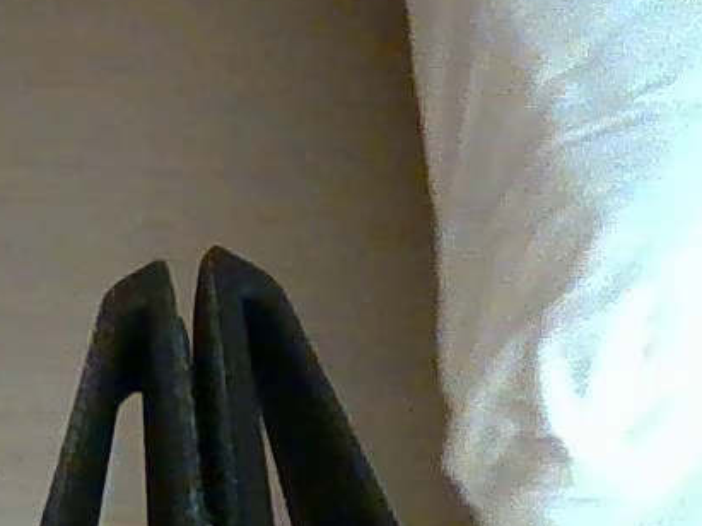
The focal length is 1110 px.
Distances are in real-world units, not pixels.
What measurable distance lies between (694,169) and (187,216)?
0.868 m

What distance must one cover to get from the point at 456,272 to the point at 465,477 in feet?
0.452

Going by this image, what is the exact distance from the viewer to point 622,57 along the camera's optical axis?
0.696 m

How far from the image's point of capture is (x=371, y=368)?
1.249 metres

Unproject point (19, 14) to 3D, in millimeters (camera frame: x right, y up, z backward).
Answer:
(-518, 392, -1715)

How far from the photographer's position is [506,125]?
2.401ft

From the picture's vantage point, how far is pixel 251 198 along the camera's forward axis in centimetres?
144.0

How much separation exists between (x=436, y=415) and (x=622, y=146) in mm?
612

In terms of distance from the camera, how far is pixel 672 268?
58.1cm

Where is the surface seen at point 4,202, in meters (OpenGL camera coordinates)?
(-0.437, 0.079, -1.368)

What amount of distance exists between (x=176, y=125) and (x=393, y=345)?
47.9cm

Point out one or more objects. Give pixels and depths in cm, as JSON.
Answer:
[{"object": "pale floor", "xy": [87, 58], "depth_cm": 164.4}, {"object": "bed", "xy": [701, 227], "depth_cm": 59.0}]

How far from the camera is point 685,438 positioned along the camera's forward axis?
0.585 metres

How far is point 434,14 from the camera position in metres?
1.021

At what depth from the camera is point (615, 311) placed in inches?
22.84
